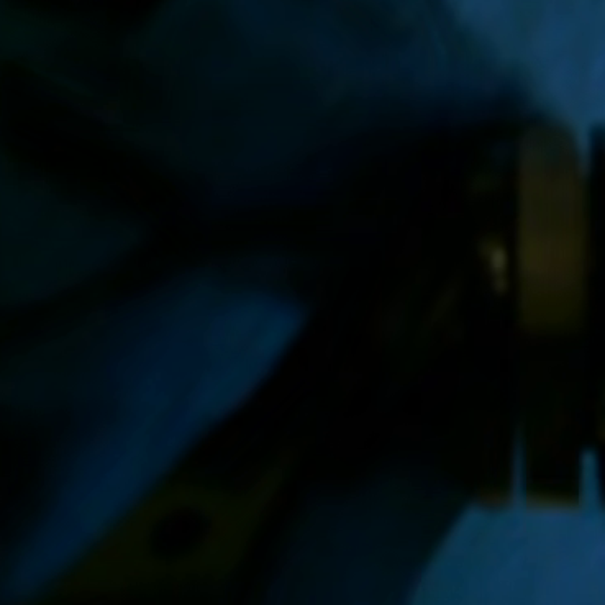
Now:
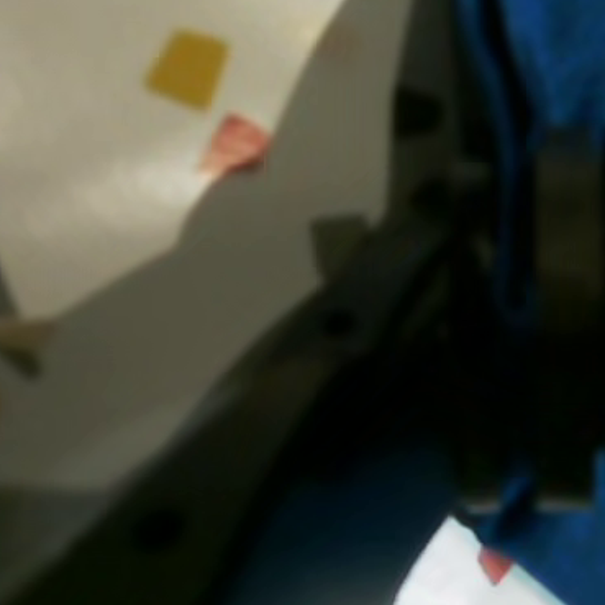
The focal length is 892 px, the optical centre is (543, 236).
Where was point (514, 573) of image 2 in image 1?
out of view
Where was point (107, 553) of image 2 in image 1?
on the gripper
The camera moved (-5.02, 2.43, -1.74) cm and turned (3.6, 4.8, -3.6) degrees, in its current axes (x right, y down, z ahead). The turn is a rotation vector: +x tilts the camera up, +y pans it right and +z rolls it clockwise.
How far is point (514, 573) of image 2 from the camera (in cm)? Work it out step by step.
Match in image 1: out of view, so can't triangulate
Estimated depth: about 12.3 cm
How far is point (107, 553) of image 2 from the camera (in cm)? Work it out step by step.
Match in image 1: it moves with the camera, so can't triangulate
Estimated depth: about 6.1 cm
